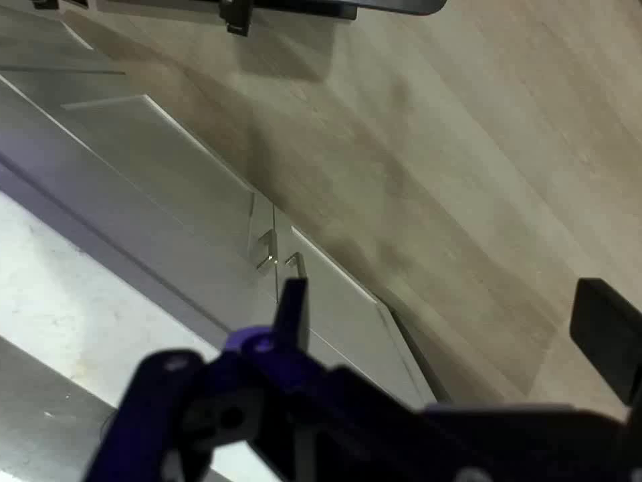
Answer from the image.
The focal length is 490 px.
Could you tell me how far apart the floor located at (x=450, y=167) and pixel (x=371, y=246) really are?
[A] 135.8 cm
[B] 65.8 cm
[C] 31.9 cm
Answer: [C]
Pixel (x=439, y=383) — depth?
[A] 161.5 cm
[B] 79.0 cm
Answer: [A]
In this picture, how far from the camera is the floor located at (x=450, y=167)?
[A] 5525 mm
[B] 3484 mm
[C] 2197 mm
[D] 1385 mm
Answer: [D]
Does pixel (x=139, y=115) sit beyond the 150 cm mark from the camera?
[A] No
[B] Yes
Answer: [A]
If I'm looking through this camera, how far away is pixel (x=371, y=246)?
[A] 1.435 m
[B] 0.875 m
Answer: [A]
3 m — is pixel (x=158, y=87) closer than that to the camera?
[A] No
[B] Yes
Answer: [B]
